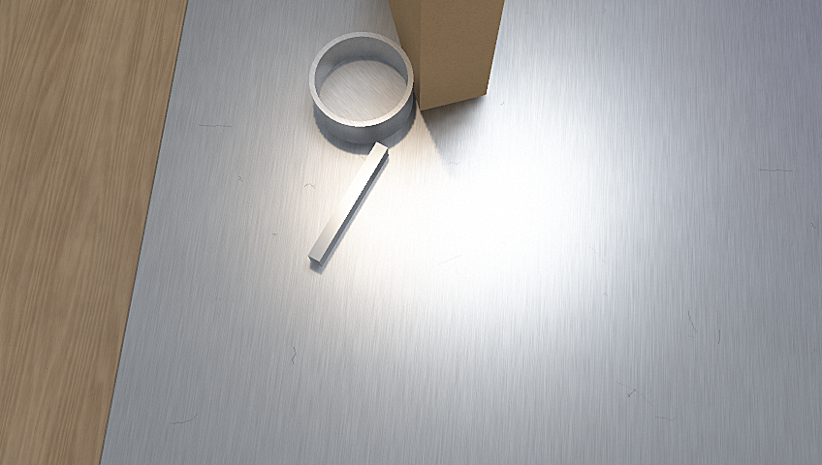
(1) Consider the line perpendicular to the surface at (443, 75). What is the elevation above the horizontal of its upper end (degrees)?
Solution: 0
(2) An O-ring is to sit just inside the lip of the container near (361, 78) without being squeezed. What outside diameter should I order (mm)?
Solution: 59
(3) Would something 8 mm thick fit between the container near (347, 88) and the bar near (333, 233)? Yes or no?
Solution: No
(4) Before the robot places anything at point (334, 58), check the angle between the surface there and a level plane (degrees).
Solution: 89
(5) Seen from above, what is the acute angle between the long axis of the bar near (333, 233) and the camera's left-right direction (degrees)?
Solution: 61
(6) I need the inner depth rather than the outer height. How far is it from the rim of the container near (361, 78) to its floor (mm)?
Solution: 24
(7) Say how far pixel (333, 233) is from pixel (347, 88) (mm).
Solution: 102
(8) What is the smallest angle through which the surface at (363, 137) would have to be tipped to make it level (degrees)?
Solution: 89
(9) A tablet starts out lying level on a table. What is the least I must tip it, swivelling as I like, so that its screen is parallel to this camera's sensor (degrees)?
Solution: 16
